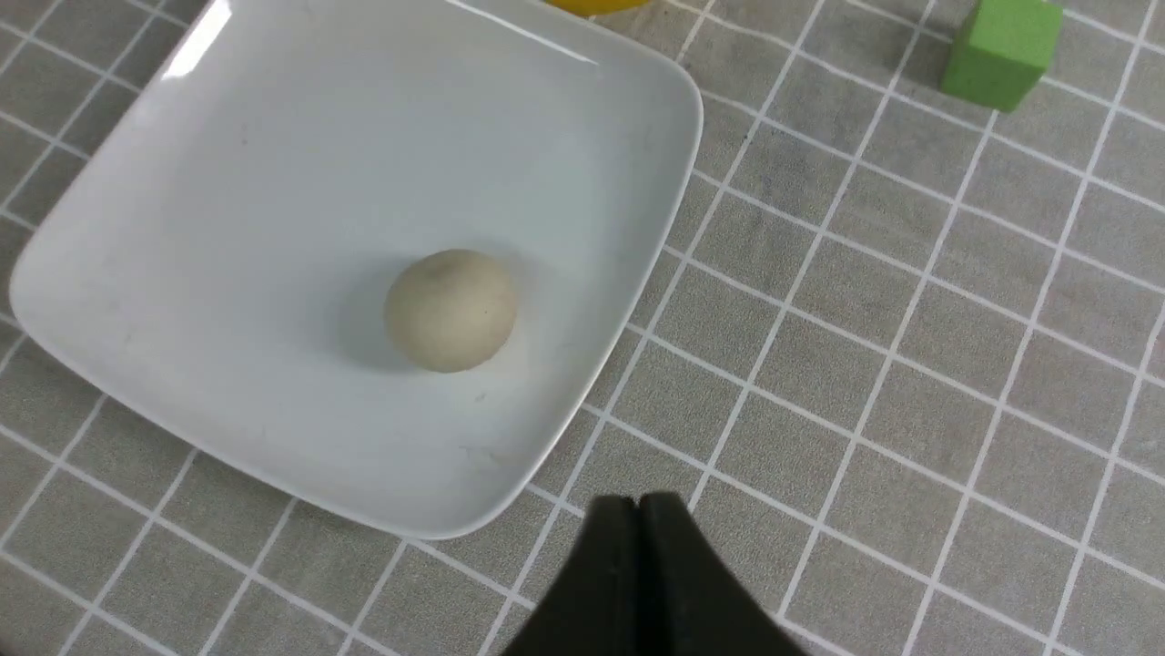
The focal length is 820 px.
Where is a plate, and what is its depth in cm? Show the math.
Location: (353, 135)
Edge pixels: (138, 99), (612, 347)
Apparent size = √((612 − 138)² + (347 − 99)²) = 535 px
True size ≈ 23.7 cm
Distance from the camera = focal length × true size ÷ apparent size = 820 × 23.7 ÷ 535 = 36.3 cm
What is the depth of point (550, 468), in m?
0.340
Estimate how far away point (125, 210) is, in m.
0.364
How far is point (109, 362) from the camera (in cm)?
34.6
